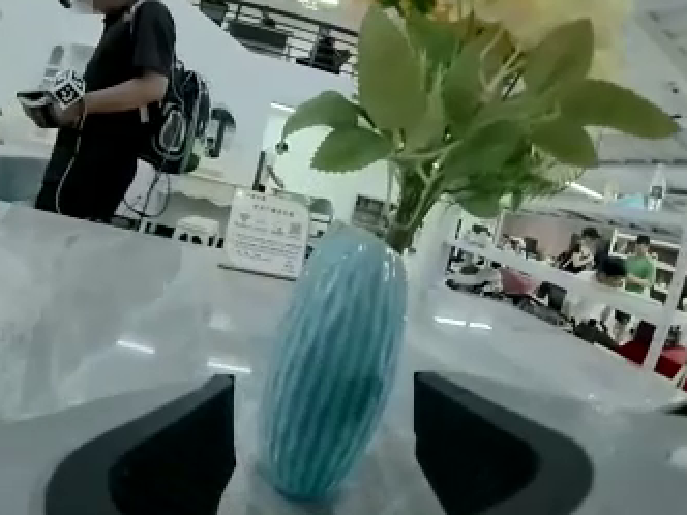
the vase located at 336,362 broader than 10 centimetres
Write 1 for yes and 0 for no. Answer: 0
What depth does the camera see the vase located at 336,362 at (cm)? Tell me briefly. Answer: Roughly 10.5 centimetres from the viewpoint.
